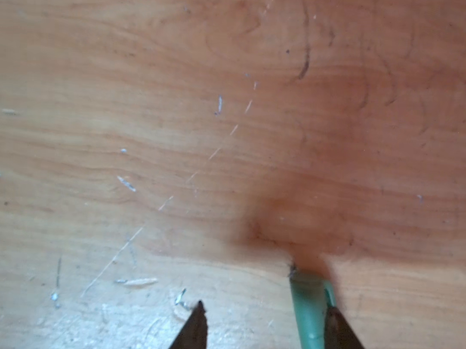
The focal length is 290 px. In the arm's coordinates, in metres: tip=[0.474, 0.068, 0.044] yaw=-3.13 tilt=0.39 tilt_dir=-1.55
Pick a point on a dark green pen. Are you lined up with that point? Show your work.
Dark green pen: pixel (309, 325)
Spot straight below the gripper: (263, 283)
Gap right in the image ~ 0.018 m
Gap up in the image ~ -0.012 m
Image right, in the arm's axes = (cos(yaw), sin(yaw)) = (cos(-3.13), sin(-3.13)) = (-1.000, -0.012)
Image up, in the arm's axes = (-sin(yaw), cos(yaw)) = (0.012, -1.000)
Move = gap right * image right + gap up * image up = 0.018 * (-1.000, -0.012) + (-0.012) * (0.012, -1.000) = (-0.018, 0.012) m
New position = tip + move = (0.474, 0.068) + (-0.018, 0.012) = (0.456, 0.080) m
Length of the move = sqrt((-0.018)**2 + 0.012**2) = 0.022 m
Lined up (within 0.02 m)? 0.022 >= 0.02, so no
